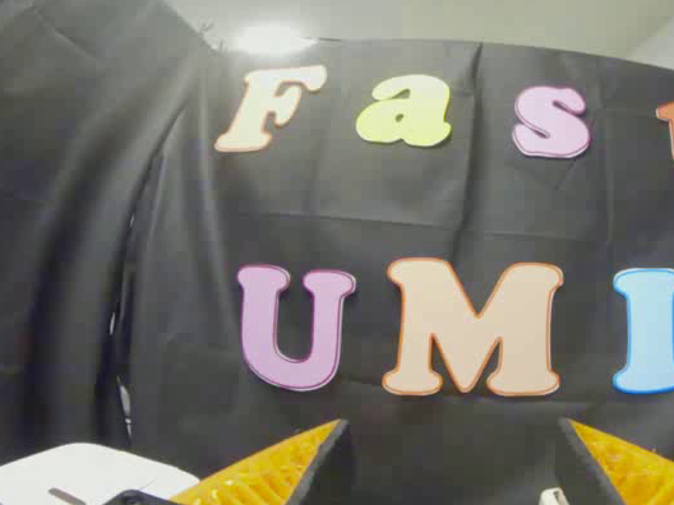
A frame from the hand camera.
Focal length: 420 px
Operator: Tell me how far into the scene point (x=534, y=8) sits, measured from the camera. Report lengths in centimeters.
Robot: approximately 237.2cm
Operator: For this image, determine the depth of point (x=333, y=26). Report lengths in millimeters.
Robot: approximately 2857mm
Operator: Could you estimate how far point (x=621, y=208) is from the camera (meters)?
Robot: approximately 0.842m
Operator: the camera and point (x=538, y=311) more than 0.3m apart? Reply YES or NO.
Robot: YES
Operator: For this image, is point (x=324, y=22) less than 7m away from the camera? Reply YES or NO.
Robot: YES
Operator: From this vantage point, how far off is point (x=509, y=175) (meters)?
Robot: approximately 0.957m
